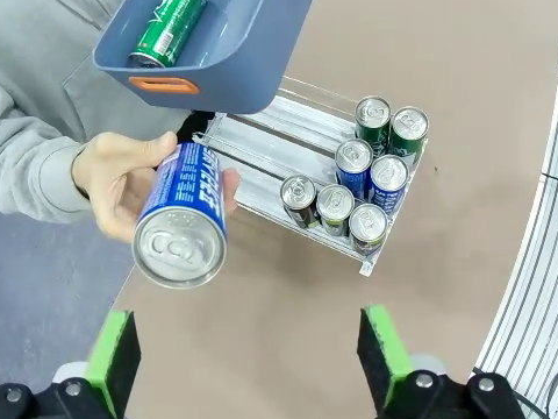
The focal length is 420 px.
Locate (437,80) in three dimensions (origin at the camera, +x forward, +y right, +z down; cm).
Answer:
(71.6, 29.8, -23.4)

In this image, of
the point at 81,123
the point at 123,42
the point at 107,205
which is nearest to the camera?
the point at 107,205

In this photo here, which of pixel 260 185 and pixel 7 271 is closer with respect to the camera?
pixel 260 185

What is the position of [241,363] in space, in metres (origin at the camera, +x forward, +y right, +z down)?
(0.647, -0.058, 0.250)

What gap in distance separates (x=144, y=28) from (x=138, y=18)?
1.8 cm

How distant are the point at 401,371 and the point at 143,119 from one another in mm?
714

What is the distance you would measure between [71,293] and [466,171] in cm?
167.4

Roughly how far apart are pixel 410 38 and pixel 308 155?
0.32 metres

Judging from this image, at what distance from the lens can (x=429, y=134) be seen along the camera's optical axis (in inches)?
27.28

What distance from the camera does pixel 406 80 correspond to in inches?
28.66

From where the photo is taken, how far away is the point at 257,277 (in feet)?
2.23

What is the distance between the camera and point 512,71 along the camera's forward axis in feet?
2.28

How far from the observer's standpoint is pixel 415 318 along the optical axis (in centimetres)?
62.0

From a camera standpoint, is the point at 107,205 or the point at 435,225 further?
the point at 435,225

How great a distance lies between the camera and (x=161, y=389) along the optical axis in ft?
2.15

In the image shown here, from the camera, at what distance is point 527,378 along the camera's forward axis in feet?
2.19

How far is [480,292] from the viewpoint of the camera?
60.9cm

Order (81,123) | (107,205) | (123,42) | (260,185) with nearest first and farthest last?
(107,205)
(123,42)
(81,123)
(260,185)

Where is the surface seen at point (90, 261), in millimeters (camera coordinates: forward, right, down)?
(1725, -836, 239)

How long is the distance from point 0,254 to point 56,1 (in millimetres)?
1814

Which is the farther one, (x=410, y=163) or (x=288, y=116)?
(x=288, y=116)

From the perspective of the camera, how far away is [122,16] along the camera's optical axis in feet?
1.48

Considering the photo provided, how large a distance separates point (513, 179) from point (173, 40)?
22.90 inches
